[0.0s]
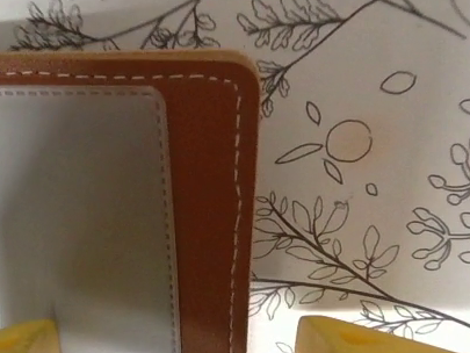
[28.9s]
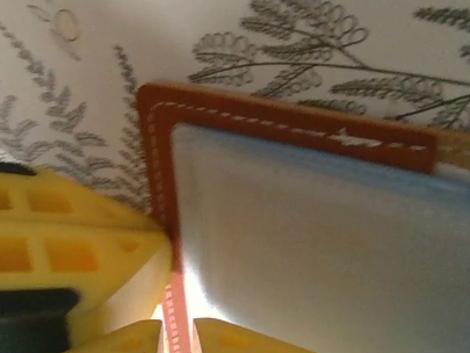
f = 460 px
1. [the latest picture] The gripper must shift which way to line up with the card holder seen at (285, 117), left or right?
right
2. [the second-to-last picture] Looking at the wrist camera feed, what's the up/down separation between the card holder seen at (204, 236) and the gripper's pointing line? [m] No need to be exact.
up: 0.02 meters
